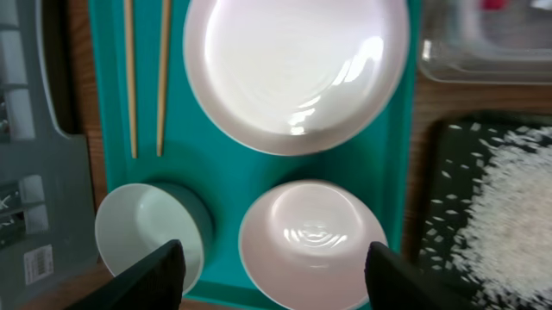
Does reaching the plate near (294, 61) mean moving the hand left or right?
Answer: Looks like right.
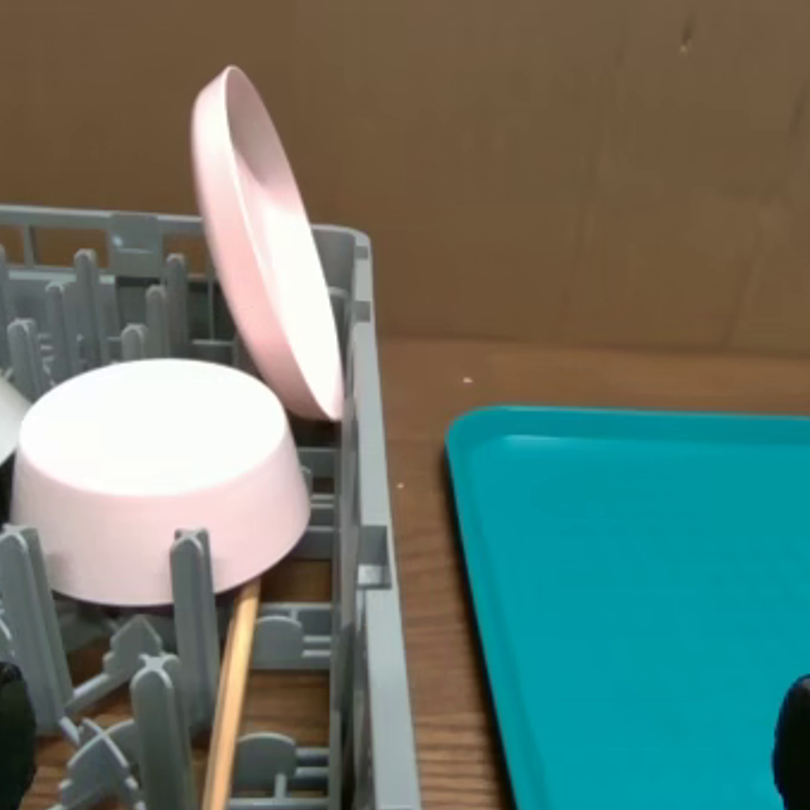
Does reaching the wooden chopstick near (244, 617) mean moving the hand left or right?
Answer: Looks like left.
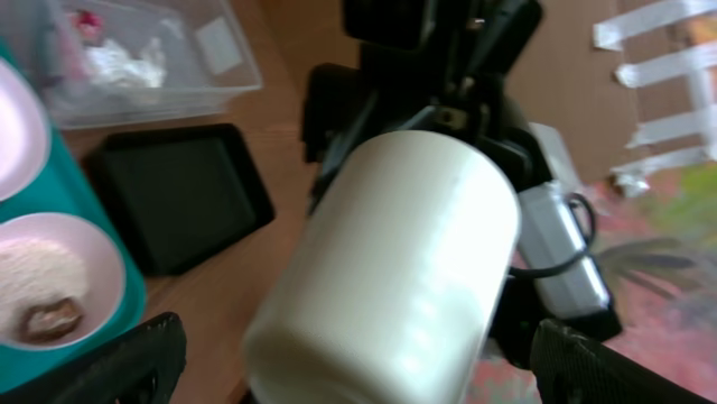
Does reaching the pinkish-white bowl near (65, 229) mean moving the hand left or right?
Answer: Looks like left.
